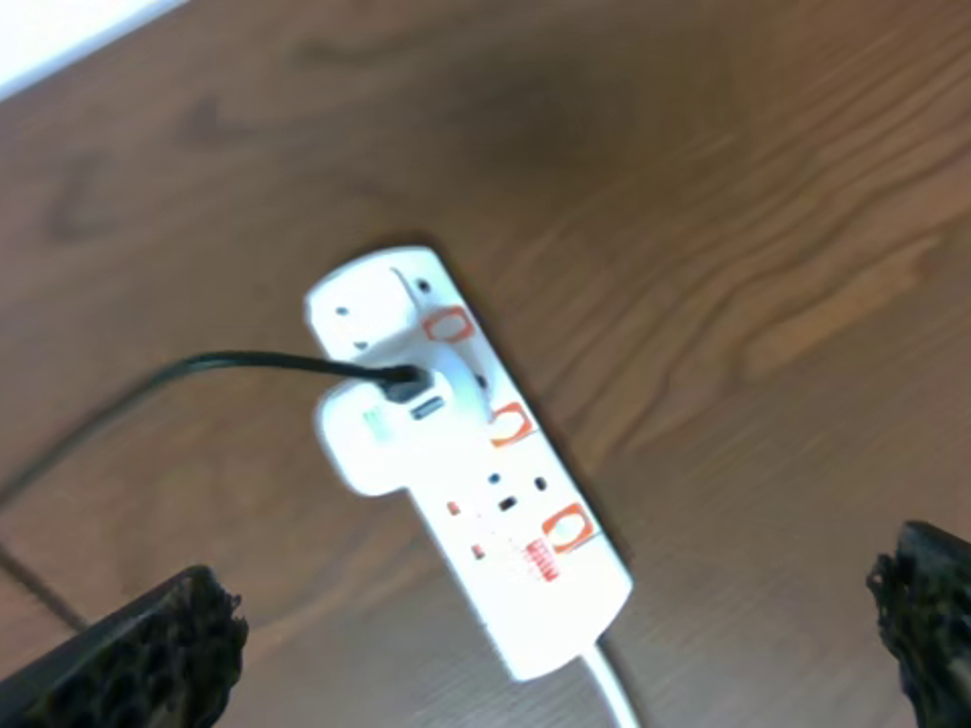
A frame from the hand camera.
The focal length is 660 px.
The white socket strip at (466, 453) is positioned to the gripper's left.
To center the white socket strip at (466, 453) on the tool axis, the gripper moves 1.3 in to the left and 3.7 in down.
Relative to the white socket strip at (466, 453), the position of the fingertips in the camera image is lower.
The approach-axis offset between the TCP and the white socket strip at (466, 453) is 7.3 in.
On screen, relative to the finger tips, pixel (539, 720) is lower.
